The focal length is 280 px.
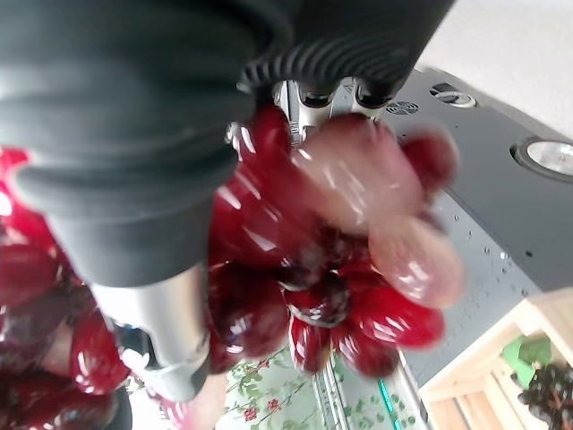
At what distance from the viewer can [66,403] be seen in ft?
0.331

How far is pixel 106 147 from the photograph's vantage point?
4.4cm

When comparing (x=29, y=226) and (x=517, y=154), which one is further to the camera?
(x=517, y=154)

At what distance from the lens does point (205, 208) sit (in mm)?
62

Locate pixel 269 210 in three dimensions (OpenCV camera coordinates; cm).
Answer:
(-0.1, -0.6, 9.4)

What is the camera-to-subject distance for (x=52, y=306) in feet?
0.325

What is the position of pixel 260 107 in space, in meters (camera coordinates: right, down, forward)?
(-0.004, -0.040, 0.093)

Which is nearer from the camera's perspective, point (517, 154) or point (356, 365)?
point (356, 365)

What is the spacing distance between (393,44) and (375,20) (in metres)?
0.010

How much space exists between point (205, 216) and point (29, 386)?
0.100 metres

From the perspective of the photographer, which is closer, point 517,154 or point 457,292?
point 457,292

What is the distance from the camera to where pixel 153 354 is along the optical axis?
7.5 cm

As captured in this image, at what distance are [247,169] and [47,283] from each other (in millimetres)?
80

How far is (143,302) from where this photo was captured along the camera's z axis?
66mm

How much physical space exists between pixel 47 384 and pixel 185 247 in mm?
90

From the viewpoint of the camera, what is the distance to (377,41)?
0.065 metres

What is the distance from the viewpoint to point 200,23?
42mm

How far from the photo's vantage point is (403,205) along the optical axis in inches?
3.64

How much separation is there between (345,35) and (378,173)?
0.137 ft

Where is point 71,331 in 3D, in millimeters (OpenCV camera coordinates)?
(-72, 37, 101)

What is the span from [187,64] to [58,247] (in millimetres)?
93

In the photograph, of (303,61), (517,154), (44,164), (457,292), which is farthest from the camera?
(517,154)

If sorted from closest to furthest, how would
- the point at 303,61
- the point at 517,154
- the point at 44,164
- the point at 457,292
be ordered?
the point at 44,164, the point at 303,61, the point at 457,292, the point at 517,154
